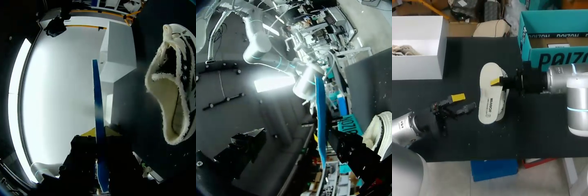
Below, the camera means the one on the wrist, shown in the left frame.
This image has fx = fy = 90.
- How far from the camera would you say the surface at <62, 156> is?
- Approximately 144 cm.
- How far back from the lens is the surface at <137, 132>?
- Approximately 31 cm.
- the depth at the surface at <155, 131>?
- Approximately 21 cm.
- closer to camera: the surface at <103, 43> or the surface at <30, 98>?
- The surface at <103, 43>.
